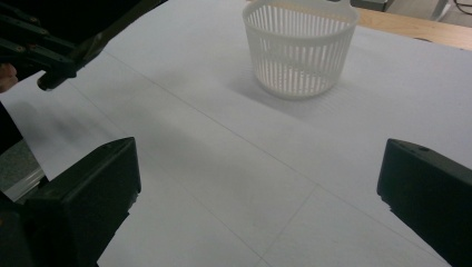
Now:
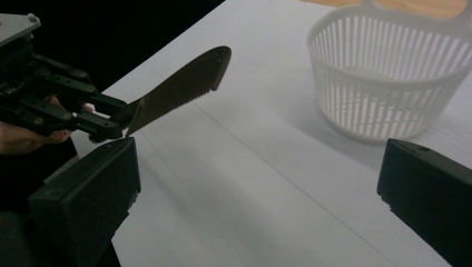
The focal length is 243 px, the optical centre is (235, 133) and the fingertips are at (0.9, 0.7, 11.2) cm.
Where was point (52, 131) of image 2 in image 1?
[2, 64]
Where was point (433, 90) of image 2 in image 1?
[335, 44]
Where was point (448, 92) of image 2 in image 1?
[343, 49]
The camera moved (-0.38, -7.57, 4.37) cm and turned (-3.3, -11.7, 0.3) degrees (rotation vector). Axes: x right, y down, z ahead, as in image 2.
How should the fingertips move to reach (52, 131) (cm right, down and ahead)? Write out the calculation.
In image 1: (2, 64)
Lens distortion: small
With the camera's turn undone = (2, 64) rotated by (3.3, 11.7, -0.3) degrees = (80, 61)
Parallax in y = 61 − 131 = -70 px
Pixels from centre = 61 − 133 = -72 px
Depth = (focal length × move down − pixels from centre × move ahead) ÷ parallax = (243 × (-7.57) − (-72) × 4.37) ÷ (-70) = (-1839.51 − (-314.64)) ÷ (-70) = -1524.87 ÷ (-70) = 21.8 cm
Right of the camera ≈ -16.6 cm
Down from the camera ≈ -0.1 cm
From the fingertips = (right, down, depth) − fingertips = (-16.6, -0.1, 21.8) − (0.9, 0.7, 11.2) = (-17.5, -0.8, 10.6) cm
Would closing now pinch that exact spot? no
